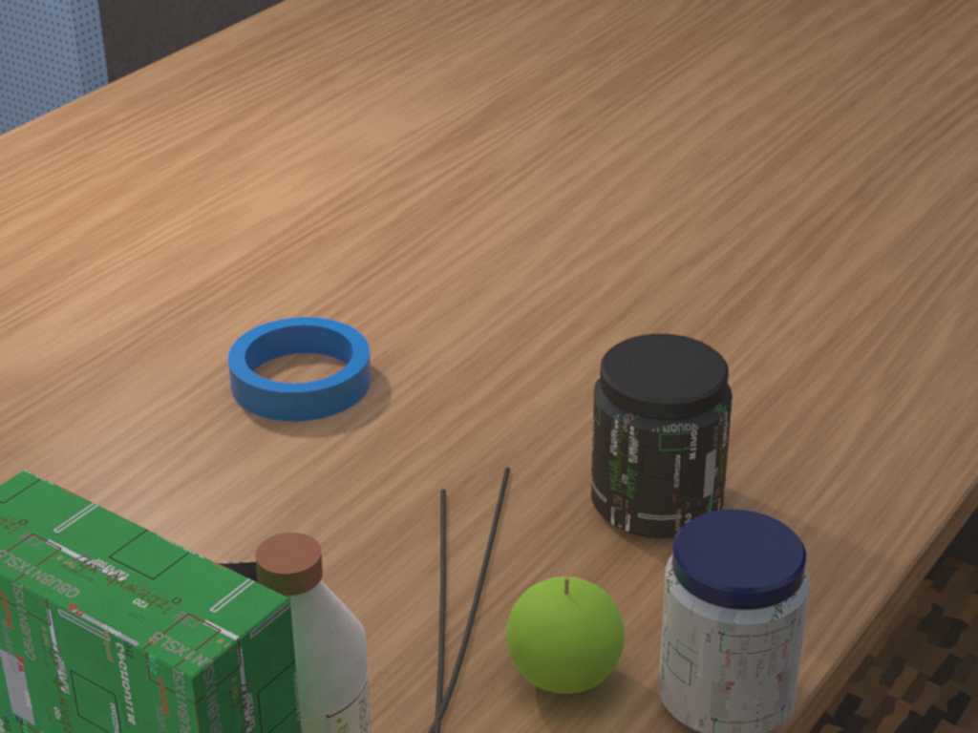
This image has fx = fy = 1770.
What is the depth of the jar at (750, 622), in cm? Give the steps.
Real span ≈ 7.3 cm
Edges: (663, 617), (803, 626)
Span in the image = √((803 - 663)² + (626 - 617)²) = 140 px
Distance = focal length × real span / span in the image = 1770 × 7.3 / 140 = 92.3 cm
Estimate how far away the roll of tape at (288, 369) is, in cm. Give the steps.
Real span ≈ 9.7 cm
Edges: (229, 372), (370, 365)
Span in the image = √((370 - 229)² + (372 - 365)²) = 141 px
Distance = focal length × real span / span in the image = 1770 × 9.7 / 141 = 121.8 cm
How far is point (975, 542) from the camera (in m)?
2.467
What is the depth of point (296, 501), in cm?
113.9
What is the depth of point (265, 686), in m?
0.730
